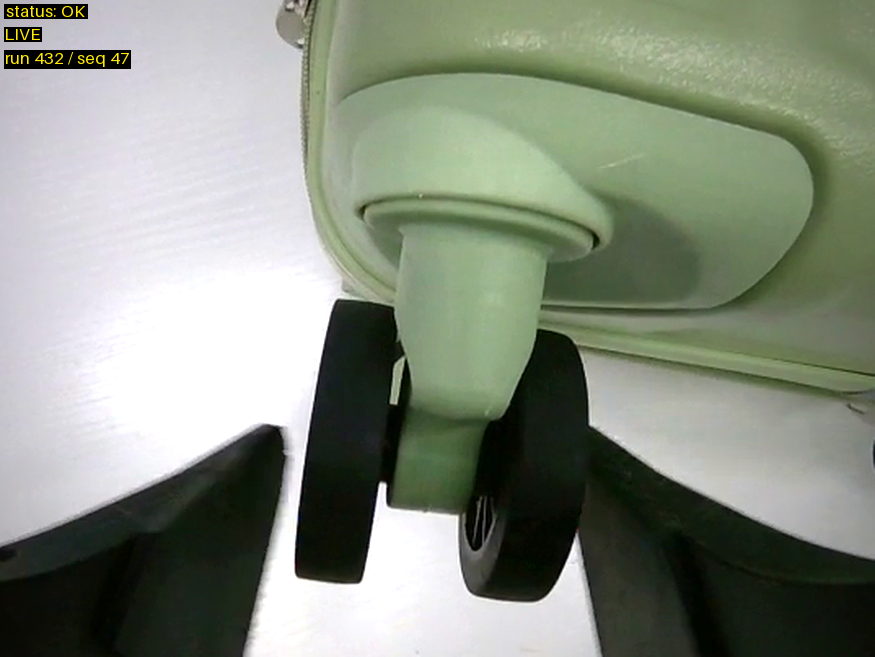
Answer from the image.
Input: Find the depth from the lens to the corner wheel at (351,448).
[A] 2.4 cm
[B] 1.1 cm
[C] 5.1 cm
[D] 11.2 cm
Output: [D] 11.2 cm
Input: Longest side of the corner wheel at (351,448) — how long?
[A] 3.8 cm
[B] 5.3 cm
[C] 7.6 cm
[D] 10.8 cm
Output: [B] 5.3 cm
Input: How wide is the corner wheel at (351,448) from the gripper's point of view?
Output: 1.3 cm
